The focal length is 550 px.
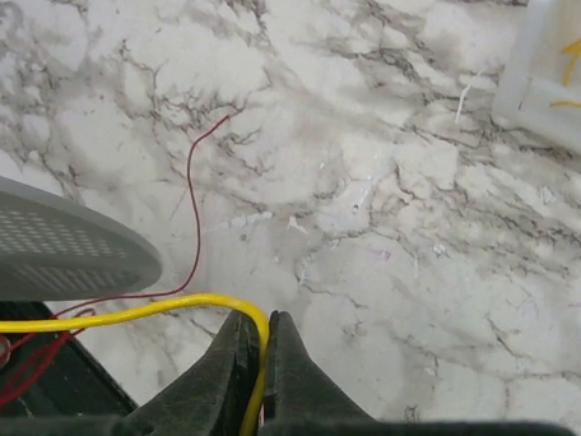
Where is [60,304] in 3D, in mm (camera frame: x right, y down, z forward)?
(-187, 70, 444)

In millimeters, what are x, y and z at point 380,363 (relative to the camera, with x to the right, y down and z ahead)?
(56, 90, 337)

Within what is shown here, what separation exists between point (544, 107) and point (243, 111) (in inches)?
8.34

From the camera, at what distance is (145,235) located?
1.418 ft

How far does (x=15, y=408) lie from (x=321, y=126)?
1.095 feet

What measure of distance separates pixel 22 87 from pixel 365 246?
1.235 feet

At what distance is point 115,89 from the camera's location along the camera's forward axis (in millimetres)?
480

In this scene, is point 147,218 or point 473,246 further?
point 147,218

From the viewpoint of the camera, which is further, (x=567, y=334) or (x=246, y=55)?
(x=246, y=55)

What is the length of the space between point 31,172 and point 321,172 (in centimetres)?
28.0

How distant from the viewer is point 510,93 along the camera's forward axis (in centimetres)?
30.8

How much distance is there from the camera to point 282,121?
16.01 inches

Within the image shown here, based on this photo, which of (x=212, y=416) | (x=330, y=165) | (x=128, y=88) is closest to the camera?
(x=212, y=416)

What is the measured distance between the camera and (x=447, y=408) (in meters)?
0.316

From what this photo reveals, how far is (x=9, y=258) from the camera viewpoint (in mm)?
192

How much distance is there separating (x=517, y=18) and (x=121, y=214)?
31.9 cm

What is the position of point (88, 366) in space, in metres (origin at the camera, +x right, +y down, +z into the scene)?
(-0.158, 0.116, 0.423)

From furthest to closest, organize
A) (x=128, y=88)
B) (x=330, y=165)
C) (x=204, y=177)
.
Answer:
(x=128, y=88) → (x=204, y=177) → (x=330, y=165)

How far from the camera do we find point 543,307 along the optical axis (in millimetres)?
310

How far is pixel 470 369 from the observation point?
317mm

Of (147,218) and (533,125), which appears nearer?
(533,125)

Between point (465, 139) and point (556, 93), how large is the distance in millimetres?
68

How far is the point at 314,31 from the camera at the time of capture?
0.414 meters
